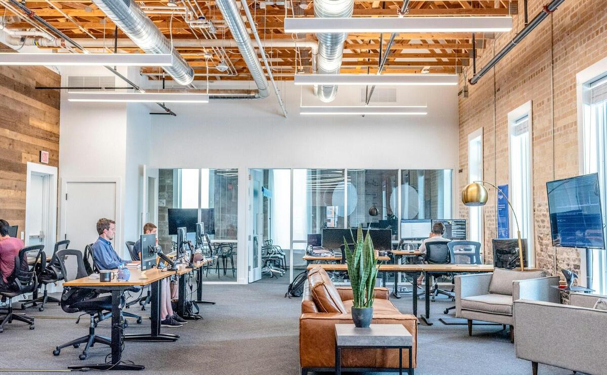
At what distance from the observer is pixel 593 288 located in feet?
19.1

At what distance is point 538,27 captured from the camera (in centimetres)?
707

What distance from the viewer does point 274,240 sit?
11812 millimetres

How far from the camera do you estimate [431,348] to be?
5512mm

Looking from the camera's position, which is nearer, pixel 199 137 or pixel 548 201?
pixel 548 201

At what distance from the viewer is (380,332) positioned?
158 inches

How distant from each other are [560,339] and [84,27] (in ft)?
25.4

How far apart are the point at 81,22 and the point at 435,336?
6.97 metres

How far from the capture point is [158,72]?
10984mm

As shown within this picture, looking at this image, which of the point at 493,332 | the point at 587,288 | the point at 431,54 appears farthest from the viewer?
the point at 431,54

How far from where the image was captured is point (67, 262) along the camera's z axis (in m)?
6.65

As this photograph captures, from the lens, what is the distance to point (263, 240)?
11789mm

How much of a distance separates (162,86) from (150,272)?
21.5 ft

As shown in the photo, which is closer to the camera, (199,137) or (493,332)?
(493,332)

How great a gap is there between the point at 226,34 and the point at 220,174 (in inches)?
131

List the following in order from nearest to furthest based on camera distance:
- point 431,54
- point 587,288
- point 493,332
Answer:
1. point 587,288
2. point 493,332
3. point 431,54

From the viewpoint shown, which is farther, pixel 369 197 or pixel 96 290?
pixel 369 197

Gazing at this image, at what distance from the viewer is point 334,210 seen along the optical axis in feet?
37.1

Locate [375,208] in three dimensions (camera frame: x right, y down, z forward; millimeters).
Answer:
(1489, 428, 11219)

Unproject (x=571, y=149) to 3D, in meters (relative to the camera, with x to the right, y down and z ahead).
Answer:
(3.01, -0.43, 6.09)

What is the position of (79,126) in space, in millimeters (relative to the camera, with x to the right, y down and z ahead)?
(-4162, -1136, 10078)

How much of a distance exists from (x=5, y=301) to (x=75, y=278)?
3.00ft

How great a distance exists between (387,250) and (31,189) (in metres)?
6.09
